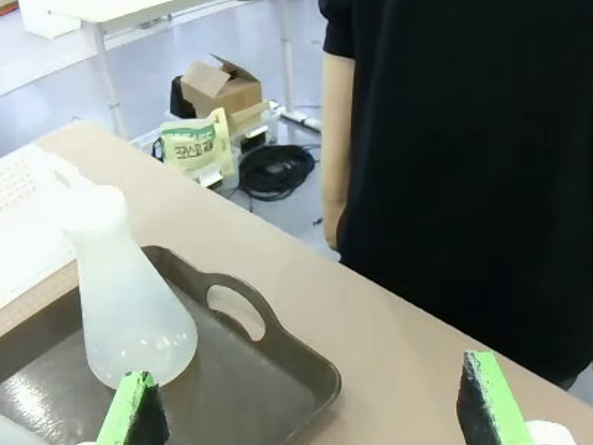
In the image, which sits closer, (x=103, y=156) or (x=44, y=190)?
(x=44, y=190)

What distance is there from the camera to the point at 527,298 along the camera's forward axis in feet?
1.54

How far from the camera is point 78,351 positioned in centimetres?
47.8

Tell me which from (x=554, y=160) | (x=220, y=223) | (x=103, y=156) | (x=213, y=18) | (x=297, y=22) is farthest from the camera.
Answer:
(x=213, y=18)

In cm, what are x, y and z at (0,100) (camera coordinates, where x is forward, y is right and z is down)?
(348.5, -220.1, -93.4)

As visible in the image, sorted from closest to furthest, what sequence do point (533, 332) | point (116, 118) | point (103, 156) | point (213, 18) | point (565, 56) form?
point (565, 56) → point (533, 332) → point (103, 156) → point (116, 118) → point (213, 18)

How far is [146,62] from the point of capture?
3820mm

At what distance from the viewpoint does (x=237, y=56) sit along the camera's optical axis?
12.119ft

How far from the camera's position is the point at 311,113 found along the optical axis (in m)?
2.83

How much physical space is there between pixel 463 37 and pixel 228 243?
1.132 ft

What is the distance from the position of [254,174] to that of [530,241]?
1.93 m

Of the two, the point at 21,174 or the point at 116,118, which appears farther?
the point at 116,118

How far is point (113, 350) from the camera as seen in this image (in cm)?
40.9

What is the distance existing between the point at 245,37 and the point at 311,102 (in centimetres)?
145.7

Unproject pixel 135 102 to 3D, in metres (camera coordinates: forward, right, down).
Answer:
(3.204, -1.011, -0.766)

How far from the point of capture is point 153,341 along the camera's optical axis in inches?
16.66

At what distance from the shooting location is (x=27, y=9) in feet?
15.50

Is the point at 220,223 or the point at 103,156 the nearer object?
the point at 220,223

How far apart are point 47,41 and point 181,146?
11.432 ft

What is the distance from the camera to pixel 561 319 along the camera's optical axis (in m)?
0.47

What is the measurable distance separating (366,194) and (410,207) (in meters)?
0.06

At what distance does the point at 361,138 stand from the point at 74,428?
388 millimetres

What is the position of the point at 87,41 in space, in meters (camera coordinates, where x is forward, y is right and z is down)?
(4.399, -1.892, -1.655)
